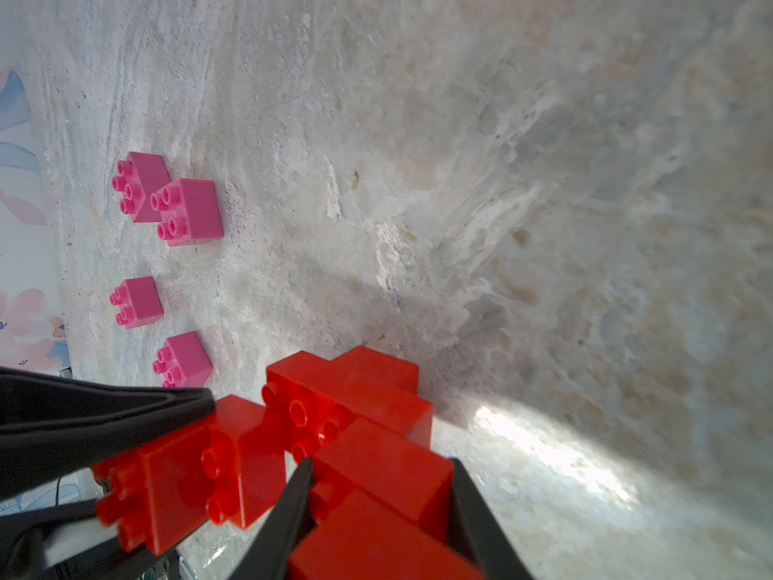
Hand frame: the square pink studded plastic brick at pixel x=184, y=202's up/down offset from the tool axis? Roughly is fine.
Roughly 5 centimeters up.
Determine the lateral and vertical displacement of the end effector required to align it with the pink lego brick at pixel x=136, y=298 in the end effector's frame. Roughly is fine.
It's 20 centimeters left and 3 centimeters down in the gripper's frame.
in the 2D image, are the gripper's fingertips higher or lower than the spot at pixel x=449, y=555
The gripper's fingertips are higher in the 2D image.
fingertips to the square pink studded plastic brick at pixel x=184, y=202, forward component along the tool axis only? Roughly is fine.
Estimated 12 centimeters.
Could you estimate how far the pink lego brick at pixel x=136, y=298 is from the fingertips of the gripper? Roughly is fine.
approx 26 centimeters
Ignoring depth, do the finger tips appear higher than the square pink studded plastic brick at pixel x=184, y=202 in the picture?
No.
